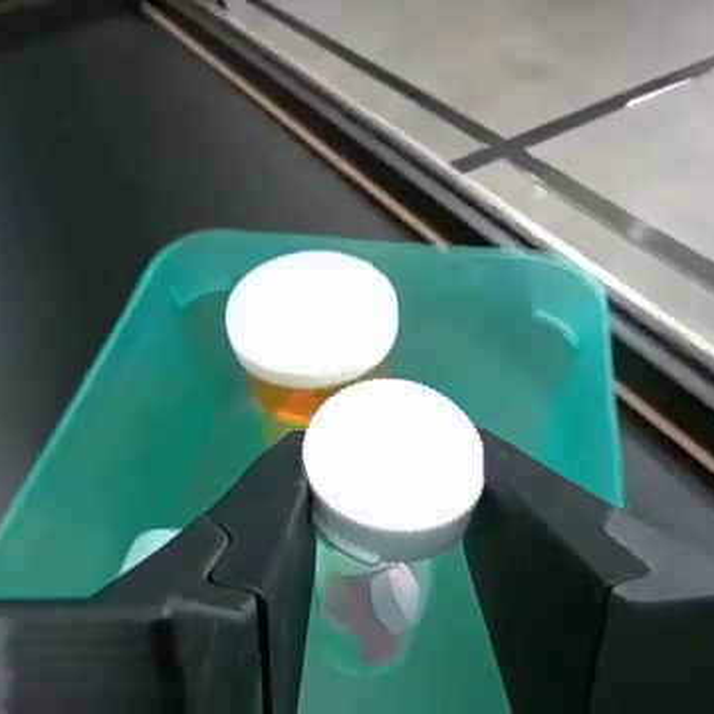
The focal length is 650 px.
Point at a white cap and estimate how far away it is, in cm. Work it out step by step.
Position in the image: (310, 326)
Opposite edges: (227, 321), (397, 321)
Size in the image = 397 - 227 = 170 px
True size ~ 4.5 cm
Depth = focal length * true size / size in the image = 650 * 4.5 / 170 = 17.2 cm
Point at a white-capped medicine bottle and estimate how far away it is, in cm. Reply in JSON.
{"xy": [389, 467], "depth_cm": 8.9}
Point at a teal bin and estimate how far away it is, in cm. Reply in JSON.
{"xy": [562, 326], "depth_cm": 18.0}
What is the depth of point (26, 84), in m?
0.448
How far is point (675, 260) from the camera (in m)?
1.605
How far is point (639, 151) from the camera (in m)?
1.968
